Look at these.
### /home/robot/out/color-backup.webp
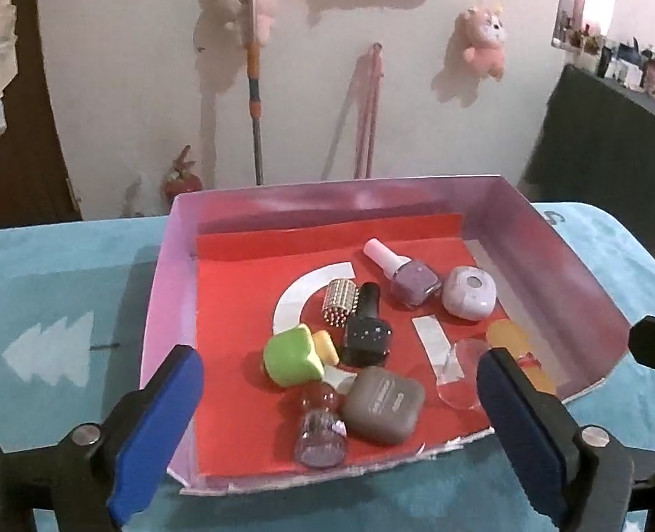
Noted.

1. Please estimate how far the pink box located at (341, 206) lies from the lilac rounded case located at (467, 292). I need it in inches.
approx. 5.3 in
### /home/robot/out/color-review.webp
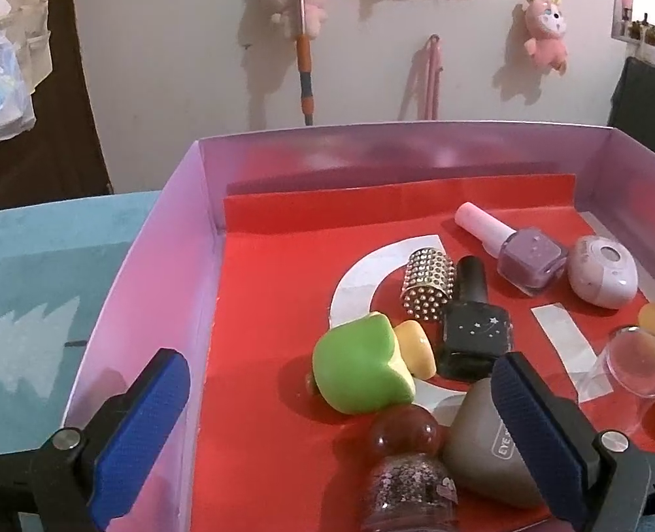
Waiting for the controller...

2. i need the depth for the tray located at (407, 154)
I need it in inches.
approx. 9.8 in
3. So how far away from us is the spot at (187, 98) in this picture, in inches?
approx. 42.8 in
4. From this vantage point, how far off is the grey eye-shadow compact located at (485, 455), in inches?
approx. 4.8 in
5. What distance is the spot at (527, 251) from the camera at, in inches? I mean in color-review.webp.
approx. 8.3 in
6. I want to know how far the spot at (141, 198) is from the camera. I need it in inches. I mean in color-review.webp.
approx. 12.5 in
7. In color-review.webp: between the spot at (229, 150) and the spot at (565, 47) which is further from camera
the spot at (565, 47)
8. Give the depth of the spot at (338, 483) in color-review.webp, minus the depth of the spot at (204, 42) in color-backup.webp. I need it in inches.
-34.8 in
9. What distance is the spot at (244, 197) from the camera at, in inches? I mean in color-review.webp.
approx. 9.8 in
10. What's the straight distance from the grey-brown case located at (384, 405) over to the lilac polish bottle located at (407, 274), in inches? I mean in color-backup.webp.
approx. 4.9 in
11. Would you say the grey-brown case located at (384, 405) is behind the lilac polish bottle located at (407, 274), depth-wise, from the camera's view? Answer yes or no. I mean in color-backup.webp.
no
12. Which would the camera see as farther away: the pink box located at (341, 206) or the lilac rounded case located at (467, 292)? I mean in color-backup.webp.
the pink box
